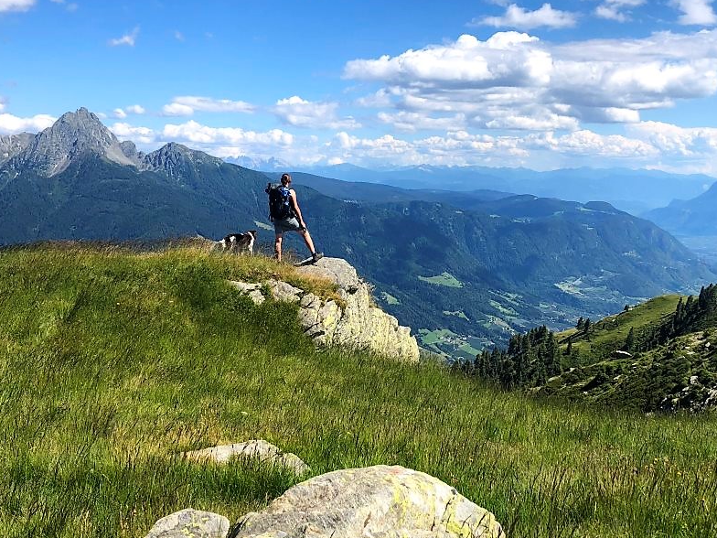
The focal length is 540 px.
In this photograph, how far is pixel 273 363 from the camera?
12.0m

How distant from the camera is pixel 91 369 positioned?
32.8 ft

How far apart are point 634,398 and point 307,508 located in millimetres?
76986

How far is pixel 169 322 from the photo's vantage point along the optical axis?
12641 mm

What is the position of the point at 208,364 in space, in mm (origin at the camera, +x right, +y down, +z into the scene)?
(-3004, 1988, 11293)

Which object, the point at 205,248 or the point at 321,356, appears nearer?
the point at 321,356

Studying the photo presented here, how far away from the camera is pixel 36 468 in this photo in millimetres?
6191

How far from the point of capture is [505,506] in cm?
483

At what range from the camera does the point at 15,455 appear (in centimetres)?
648

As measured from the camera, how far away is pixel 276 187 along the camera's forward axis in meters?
18.6

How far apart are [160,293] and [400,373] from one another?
6187 millimetres

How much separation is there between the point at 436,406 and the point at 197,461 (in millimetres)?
5125

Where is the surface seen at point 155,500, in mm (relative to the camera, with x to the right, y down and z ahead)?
(-1949, 2271, 5353)

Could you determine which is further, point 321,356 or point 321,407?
point 321,356

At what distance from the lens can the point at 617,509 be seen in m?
4.82

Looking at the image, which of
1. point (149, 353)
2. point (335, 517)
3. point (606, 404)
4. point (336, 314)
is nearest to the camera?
point (335, 517)

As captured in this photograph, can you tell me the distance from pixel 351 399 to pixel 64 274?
26.2 ft

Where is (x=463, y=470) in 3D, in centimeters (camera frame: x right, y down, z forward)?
(124, 238, 609)

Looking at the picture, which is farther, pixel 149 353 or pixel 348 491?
pixel 149 353

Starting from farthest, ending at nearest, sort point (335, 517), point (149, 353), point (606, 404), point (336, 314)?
point (336, 314) > point (606, 404) > point (149, 353) > point (335, 517)

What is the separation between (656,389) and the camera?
69.8 meters

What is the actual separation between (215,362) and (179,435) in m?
4.01

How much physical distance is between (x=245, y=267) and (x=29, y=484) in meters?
10.2
